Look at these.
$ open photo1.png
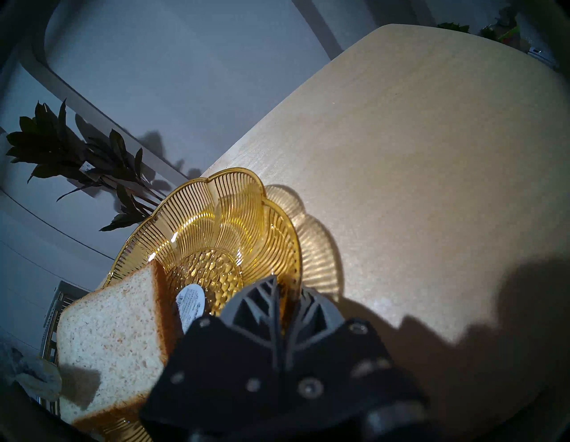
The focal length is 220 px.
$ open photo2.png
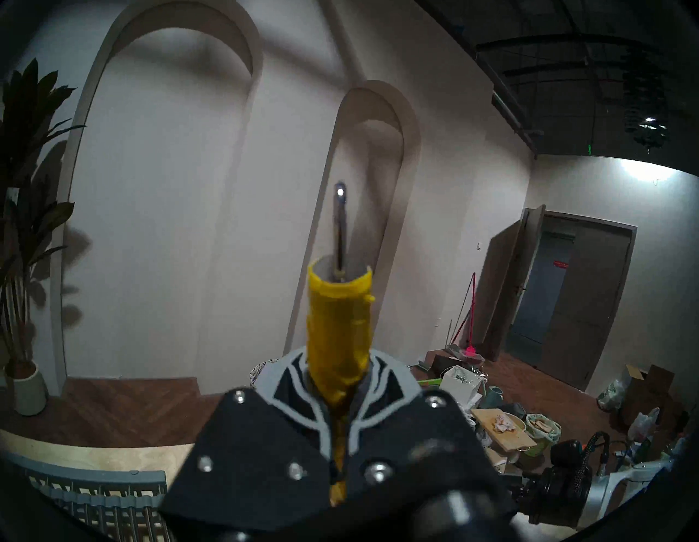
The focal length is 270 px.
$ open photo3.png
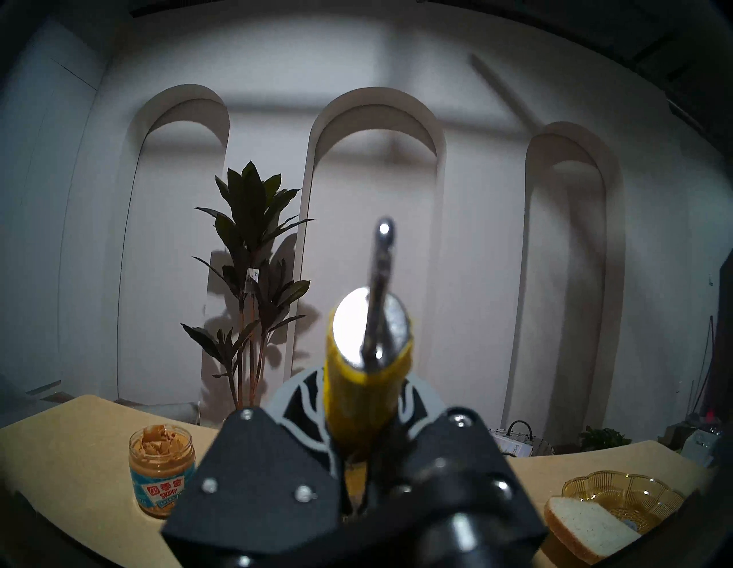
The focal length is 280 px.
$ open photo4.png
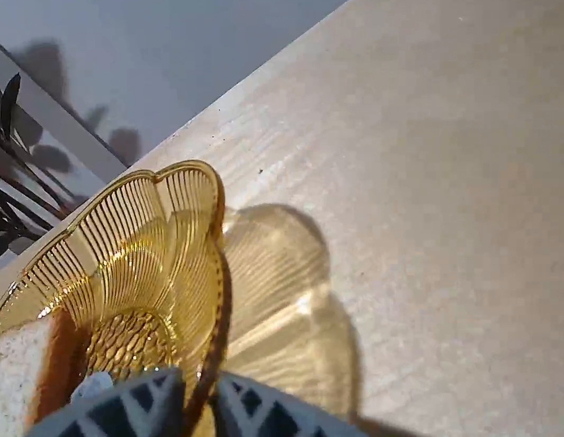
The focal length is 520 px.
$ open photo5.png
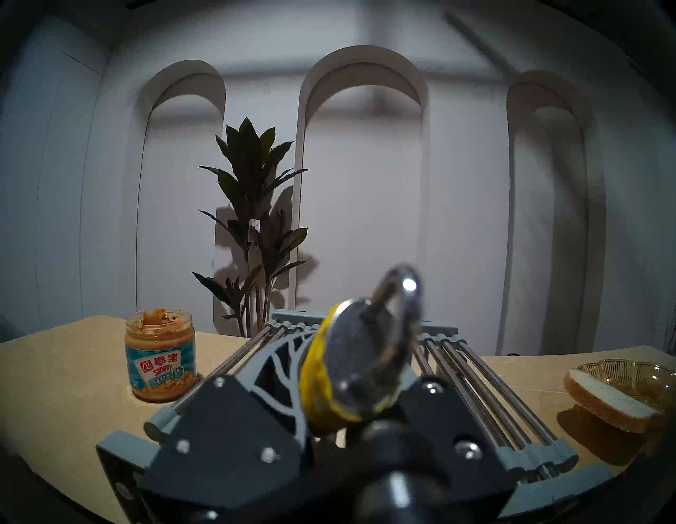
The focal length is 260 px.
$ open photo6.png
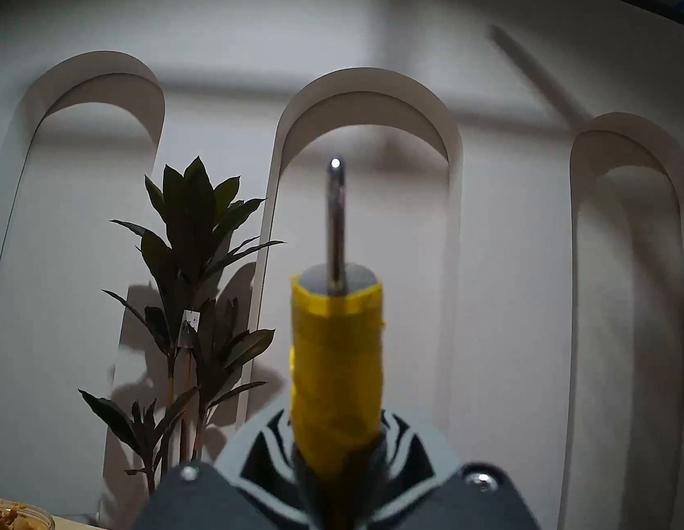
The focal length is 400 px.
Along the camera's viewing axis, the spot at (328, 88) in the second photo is 1476 mm out.
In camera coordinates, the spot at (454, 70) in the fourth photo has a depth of 208 mm.
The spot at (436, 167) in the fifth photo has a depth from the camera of 1451 mm.
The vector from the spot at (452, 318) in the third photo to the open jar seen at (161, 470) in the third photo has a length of 1495 mm.
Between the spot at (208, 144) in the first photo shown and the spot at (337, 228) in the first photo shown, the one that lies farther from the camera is the spot at (208, 144) in the first photo shown.
